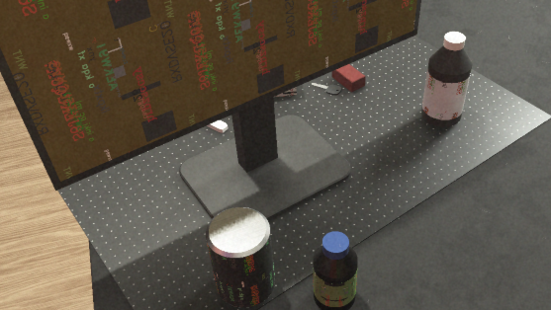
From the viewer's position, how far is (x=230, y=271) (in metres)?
0.677

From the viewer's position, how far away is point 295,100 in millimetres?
1020

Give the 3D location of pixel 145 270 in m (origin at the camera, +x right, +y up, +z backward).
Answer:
(-0.169, -0.151, -0.783)

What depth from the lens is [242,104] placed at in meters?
0.789

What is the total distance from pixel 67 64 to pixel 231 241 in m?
0.256

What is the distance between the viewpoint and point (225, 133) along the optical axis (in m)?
0.968

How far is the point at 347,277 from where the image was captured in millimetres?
675

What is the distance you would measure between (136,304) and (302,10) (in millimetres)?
422

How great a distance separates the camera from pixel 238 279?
68.7 centimetres

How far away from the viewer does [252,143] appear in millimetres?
858

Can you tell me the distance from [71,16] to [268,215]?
0.372 metres

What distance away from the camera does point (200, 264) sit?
2.574ft

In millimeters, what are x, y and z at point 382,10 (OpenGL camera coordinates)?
(148, 201, -829)

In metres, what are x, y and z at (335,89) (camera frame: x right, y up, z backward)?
(0.104, 0.113, -1.031)

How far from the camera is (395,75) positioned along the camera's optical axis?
105.5 cm
